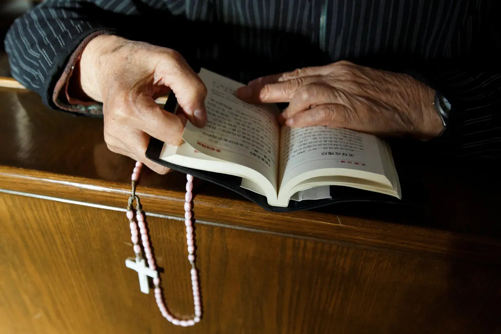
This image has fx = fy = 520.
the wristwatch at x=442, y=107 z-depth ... 45 centimeters
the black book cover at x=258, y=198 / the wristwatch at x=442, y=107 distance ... 19 centimeters
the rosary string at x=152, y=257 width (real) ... 5 centimeters
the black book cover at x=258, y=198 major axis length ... 19 centimeters
